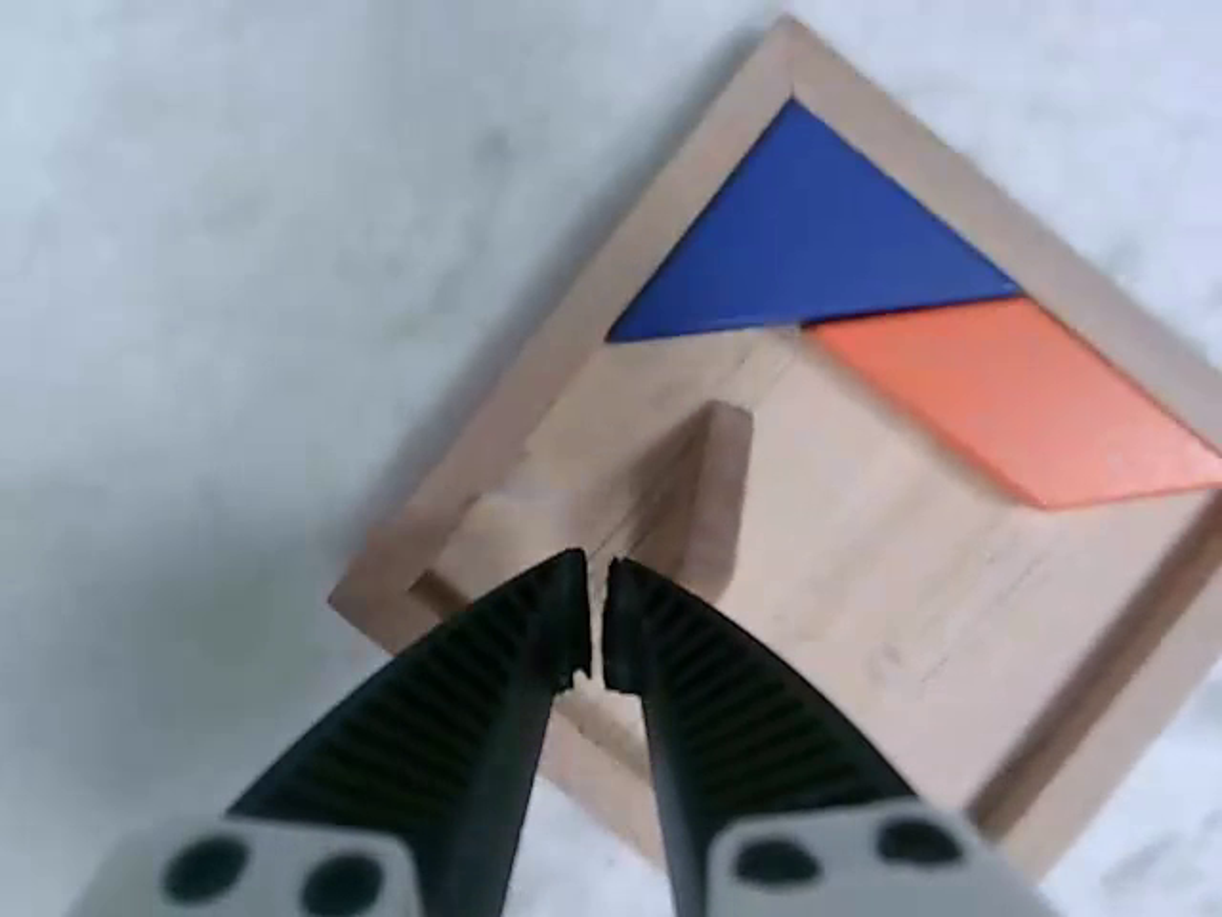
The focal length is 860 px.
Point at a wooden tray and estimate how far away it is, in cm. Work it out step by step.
Pixel: (1012, 648)
Edge pixels: (556, 307), (1129, 764)
Apparent size = √((1129 − 556)² + (764 − 307)²) = 733 px
Physical size ≈ 13.4 cm
Distance from the camera = focal length × physical size / apparent size = 860 × 13.4 / 733 = 15.7 cm
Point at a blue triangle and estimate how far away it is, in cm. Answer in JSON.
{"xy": [808, 237], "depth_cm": 15.0}
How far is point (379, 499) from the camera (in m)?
0.157
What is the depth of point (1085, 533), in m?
0.161
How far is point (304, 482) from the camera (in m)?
0.156
